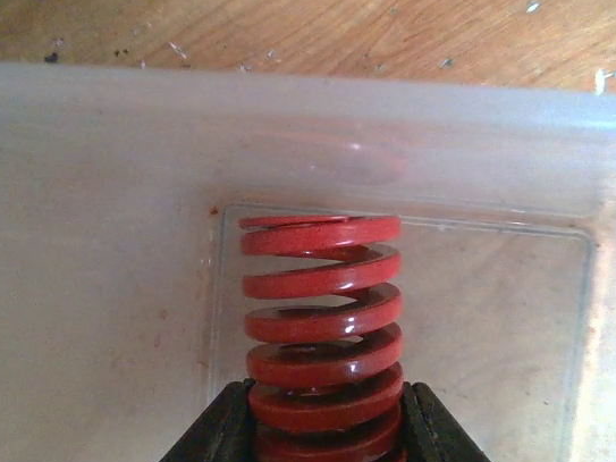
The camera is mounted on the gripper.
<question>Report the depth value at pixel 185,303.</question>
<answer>4.5 in</answer>
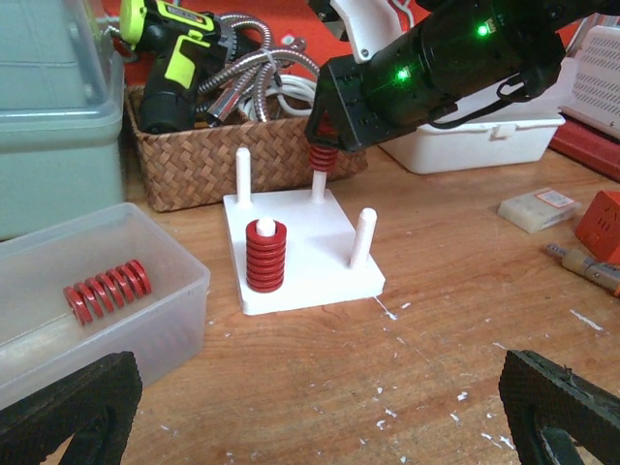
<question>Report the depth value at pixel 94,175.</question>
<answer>12.6 in</answer>
